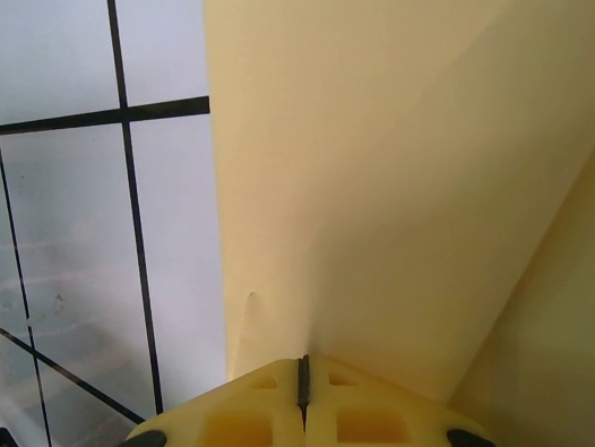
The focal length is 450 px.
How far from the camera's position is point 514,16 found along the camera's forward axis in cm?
6.0

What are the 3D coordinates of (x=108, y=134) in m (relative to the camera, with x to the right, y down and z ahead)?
(-0.055, -0.026, 0.129)

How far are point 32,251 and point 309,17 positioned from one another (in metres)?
0.160

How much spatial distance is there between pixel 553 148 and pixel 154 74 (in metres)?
0.091

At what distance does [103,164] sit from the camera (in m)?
0.135

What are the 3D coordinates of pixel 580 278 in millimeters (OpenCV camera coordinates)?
(39, 8, 61)

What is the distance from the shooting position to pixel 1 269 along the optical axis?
211 millimetres

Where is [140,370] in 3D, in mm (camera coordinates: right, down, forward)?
(-51, 47, 144)

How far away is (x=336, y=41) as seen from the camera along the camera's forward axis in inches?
3.04

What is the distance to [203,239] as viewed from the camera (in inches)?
4.38

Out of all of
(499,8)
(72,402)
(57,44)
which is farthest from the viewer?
(72,402)

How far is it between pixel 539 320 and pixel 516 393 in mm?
13

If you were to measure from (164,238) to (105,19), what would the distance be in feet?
0.202

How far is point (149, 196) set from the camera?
0.122m

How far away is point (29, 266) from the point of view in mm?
187

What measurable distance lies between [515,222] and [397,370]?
3.5 cm

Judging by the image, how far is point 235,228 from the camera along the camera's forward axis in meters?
0.103

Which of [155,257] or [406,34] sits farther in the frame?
[155,257]

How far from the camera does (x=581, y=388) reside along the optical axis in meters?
0.064

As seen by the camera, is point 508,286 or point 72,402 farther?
point 72,402

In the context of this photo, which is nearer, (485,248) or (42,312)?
(485,248)

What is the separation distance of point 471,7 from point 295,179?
0.042m

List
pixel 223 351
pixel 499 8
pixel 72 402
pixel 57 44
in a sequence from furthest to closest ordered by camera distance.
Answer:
pixel 72 402, pixel 57 44, pixel 223 351, pixel 499 8
